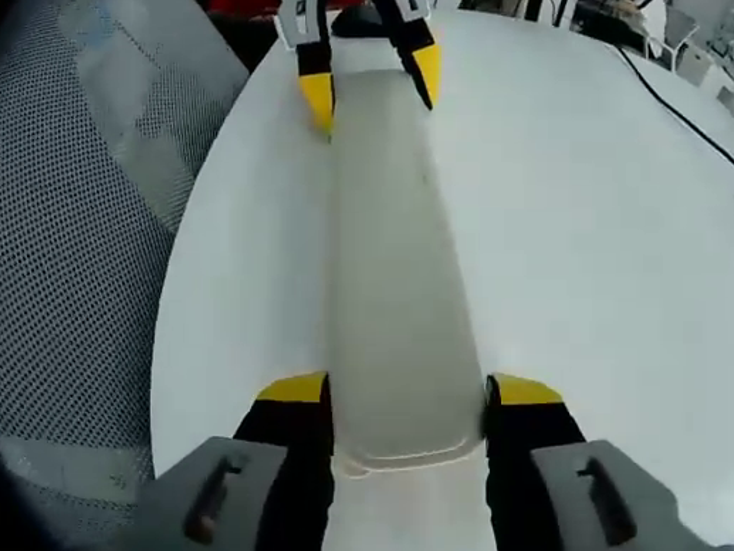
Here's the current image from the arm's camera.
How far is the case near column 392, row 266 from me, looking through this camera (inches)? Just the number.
4.7
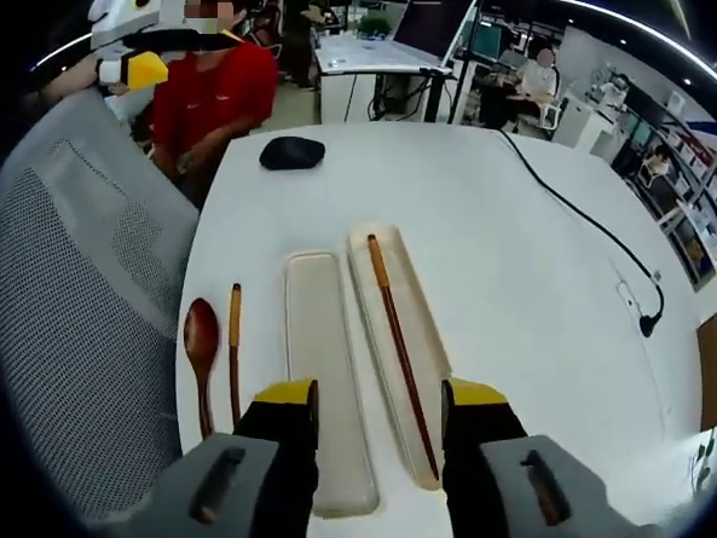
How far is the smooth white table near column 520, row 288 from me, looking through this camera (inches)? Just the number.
9.6
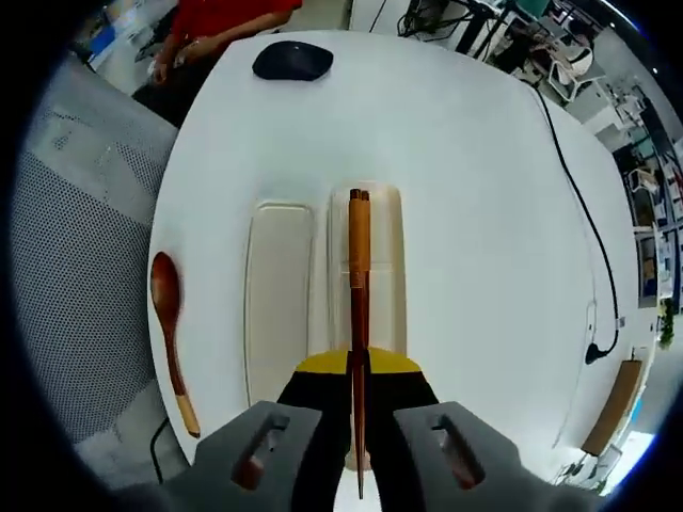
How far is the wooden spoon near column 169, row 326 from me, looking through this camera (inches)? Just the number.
5.6
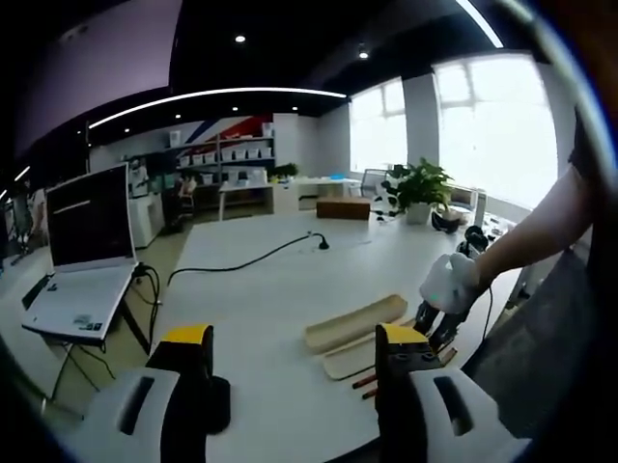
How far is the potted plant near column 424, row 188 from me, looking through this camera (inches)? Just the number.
38.4
